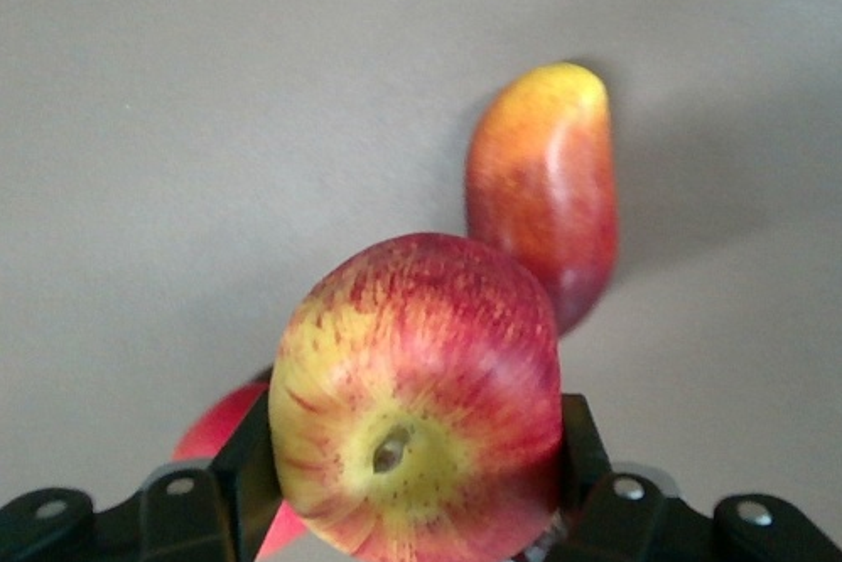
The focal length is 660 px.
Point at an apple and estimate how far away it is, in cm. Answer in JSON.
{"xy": [417, 395], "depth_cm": 12.9}
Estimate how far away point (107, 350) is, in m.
0.352
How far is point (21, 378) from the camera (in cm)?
36.1
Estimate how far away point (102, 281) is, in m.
0.346
